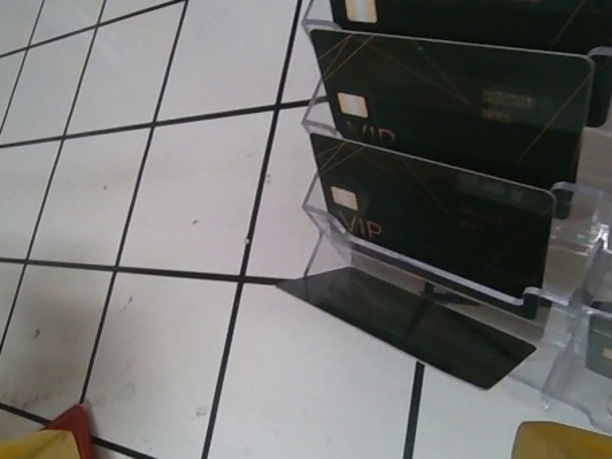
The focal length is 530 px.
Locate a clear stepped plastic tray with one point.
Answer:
[604,375]

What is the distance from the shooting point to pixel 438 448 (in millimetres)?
201

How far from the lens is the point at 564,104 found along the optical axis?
0.449ft

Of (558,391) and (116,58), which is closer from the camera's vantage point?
(558,391)

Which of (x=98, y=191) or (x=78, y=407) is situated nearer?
(x=78, y=407)

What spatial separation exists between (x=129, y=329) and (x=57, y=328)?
68 mm

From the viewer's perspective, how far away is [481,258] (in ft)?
0.572

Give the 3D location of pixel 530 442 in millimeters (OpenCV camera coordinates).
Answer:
(37, 35, 86)

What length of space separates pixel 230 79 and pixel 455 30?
0.658ft

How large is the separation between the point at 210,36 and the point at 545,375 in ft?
0.933

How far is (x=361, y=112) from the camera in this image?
7.30 inches

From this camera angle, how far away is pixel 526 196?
0.148 meters

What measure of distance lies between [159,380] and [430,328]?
0.156 metres

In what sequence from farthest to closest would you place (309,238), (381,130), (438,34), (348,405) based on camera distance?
(309,238)
(348,405)
(381,130)
(438,34)

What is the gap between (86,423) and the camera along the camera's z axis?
0.958ft

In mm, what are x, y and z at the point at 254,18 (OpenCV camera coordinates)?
(-33, -132, 337)

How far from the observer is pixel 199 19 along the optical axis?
0.365m

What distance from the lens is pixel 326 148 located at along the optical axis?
191 mm
